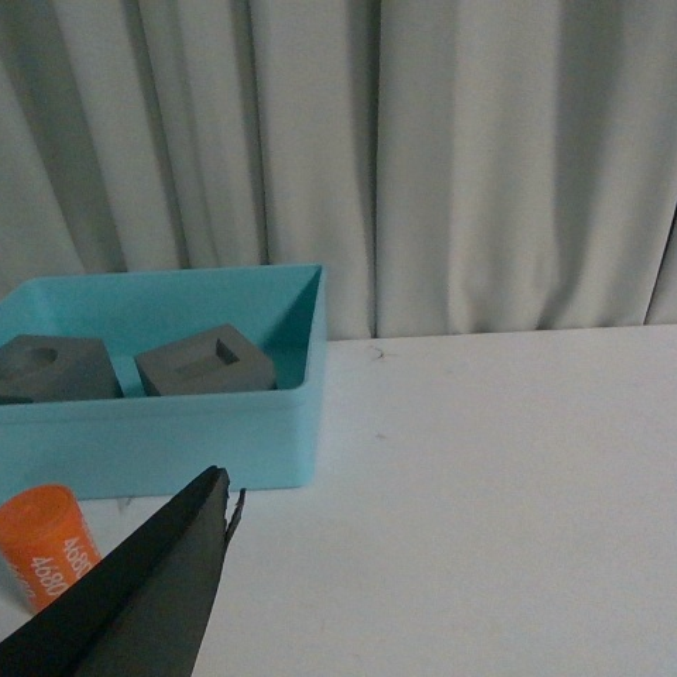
Operator question: is the orange plastic cylinder located at (40, 532) to the gripper's left in this view? Yes or no? yes
Question for the scene: gripper goes 8 centimetres ahead in its facing direction — is the orange plastic cylinder located at (40, 532) still beyond it? Yes or no? yes
What is the vertical displacement of the orange plastic cylinder located at (40, 532) from the gripper axis in the gripper frame (cm)? down by 18.6 centimetres
